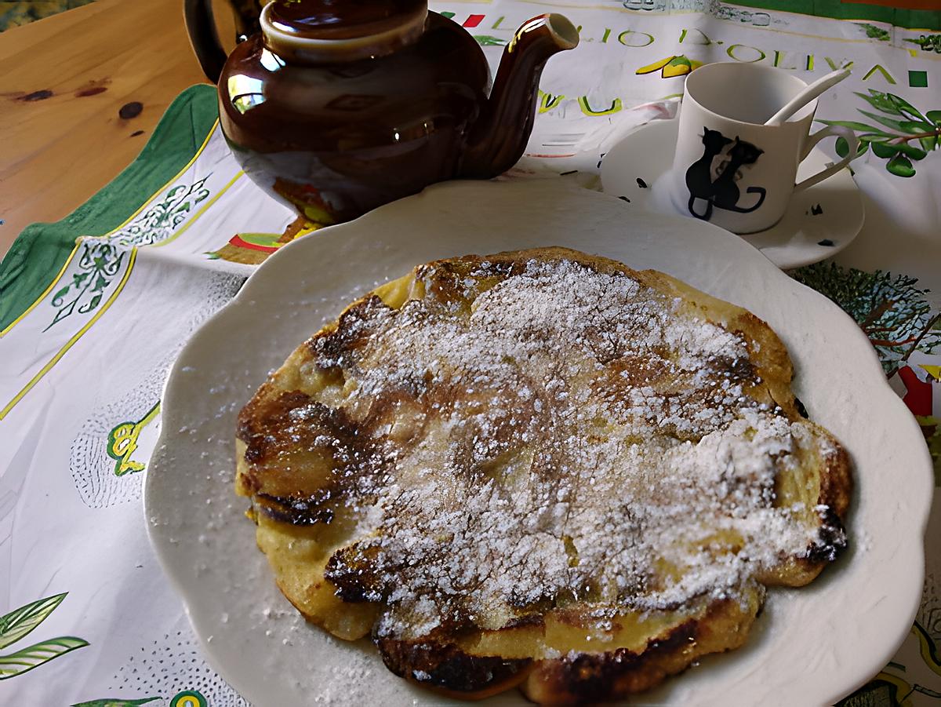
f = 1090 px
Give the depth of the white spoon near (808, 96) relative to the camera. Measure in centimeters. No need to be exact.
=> 45 cm, roughly.
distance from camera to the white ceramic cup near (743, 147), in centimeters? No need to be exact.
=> 46 cm from the camera.
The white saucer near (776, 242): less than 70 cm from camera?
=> yes
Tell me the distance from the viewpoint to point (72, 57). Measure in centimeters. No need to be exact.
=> The depth is 63 cm.
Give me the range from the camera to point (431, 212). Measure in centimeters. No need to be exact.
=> About 47 cm from the camera.
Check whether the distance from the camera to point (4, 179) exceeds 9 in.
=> yes
